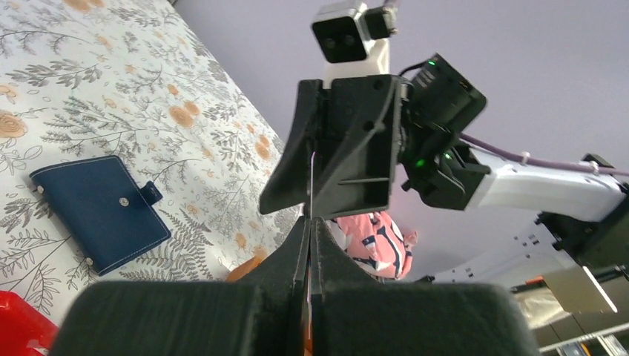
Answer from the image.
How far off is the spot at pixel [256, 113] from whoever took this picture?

That's 70.6cm.

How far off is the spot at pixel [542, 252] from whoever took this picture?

That's 43.9cm.

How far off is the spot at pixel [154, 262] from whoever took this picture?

That's 32.2cm.

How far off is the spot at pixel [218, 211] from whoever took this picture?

That's 43.9cm.

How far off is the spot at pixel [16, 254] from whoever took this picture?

That's 23.6cm.

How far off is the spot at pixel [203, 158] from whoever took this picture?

That's 47.4cm.

